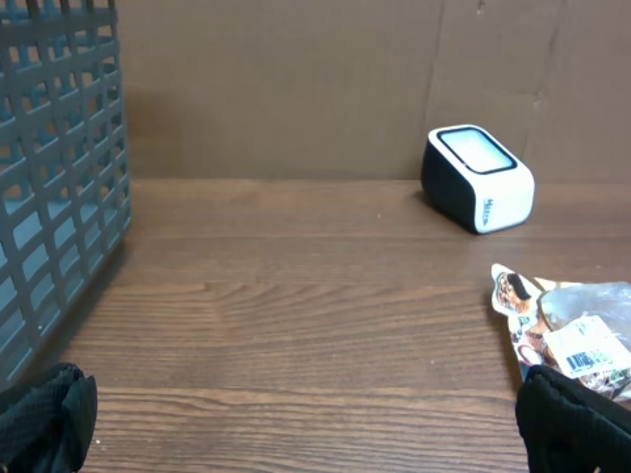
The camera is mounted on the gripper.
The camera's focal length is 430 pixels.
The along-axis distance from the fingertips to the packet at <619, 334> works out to 0.163 meters.
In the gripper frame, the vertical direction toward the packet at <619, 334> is down.
